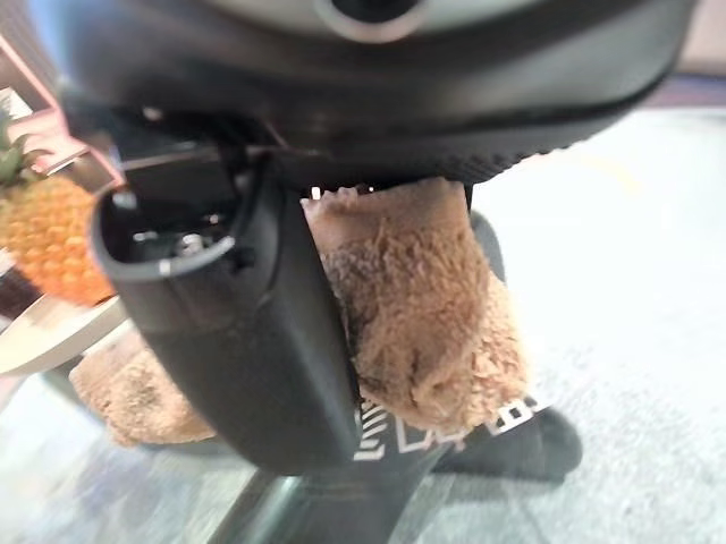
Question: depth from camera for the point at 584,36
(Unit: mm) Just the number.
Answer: 47

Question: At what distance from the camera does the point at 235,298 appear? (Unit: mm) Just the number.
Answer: 60

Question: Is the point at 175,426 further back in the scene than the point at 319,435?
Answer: yes

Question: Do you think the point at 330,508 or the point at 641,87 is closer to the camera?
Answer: point at 641,87

